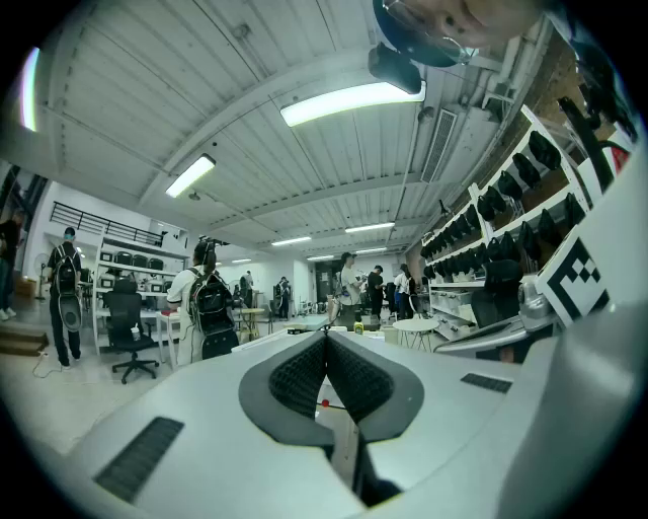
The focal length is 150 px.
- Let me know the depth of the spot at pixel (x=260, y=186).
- 264 centimeters
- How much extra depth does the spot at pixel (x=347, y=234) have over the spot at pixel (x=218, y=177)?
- 277 centimeters
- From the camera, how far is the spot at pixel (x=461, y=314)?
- 154 centimeters
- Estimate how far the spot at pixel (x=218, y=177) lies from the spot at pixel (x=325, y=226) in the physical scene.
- 321 centimeters
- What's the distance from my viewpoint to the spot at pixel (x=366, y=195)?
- 315 centimeters
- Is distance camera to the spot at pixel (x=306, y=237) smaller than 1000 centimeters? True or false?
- true
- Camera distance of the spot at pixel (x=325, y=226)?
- 475 centimeters
